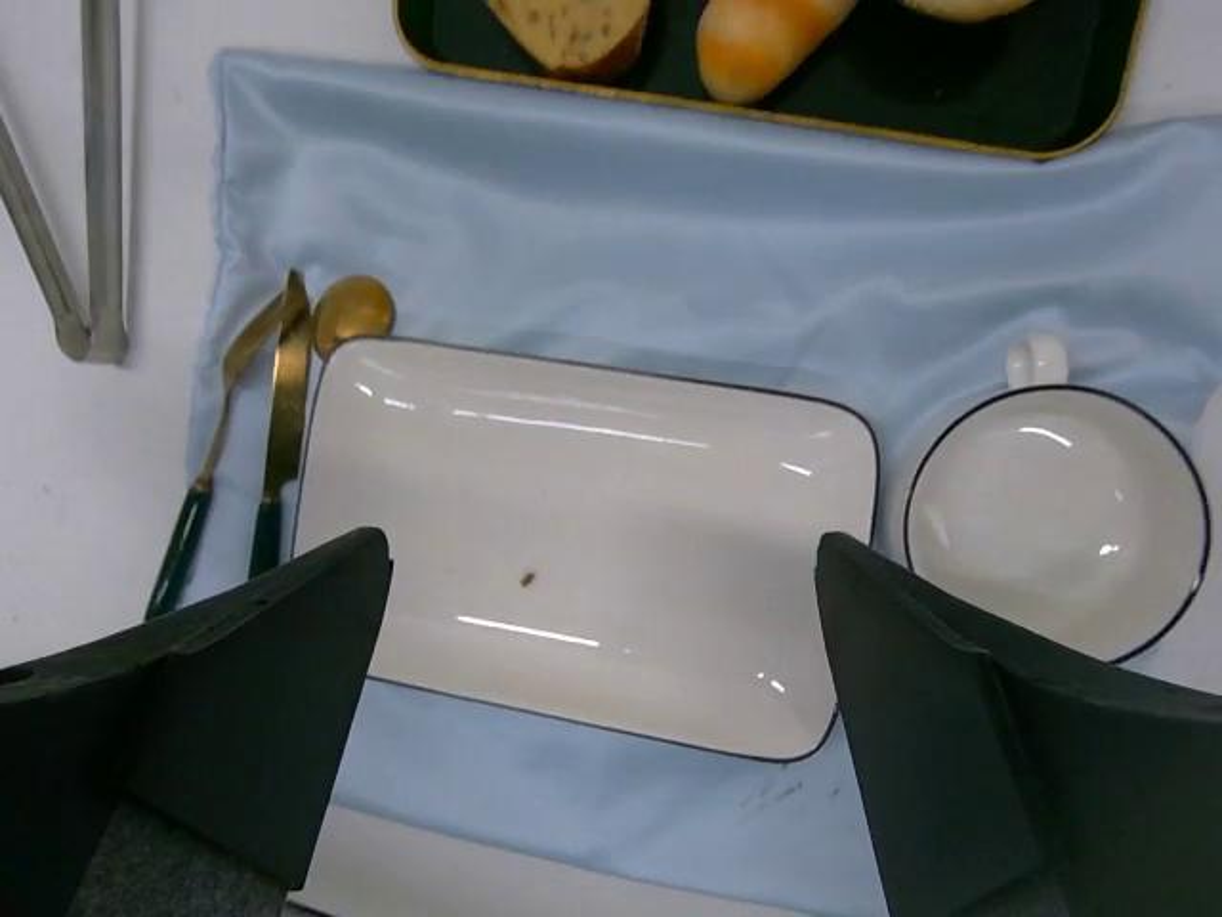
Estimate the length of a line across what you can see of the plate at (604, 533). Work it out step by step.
Real span ≈ 15.4 cm
Edges: (551, 715), (609, 369)
Span in the image = √((609 - 551)² + (715 - 369)²) = 351 px
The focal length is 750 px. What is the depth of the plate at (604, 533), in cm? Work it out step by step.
Depth = focal length × real span / span in the image = 750 × 15.4 / 351 = 32.9 cm
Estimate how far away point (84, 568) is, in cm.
39.5
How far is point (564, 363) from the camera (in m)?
0.333
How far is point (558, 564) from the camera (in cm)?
34.4
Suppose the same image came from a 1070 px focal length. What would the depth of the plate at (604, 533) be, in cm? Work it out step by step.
Depth = focal length × real span / span in the image = 1070 × 15.4 / 351 = 46.9 cm
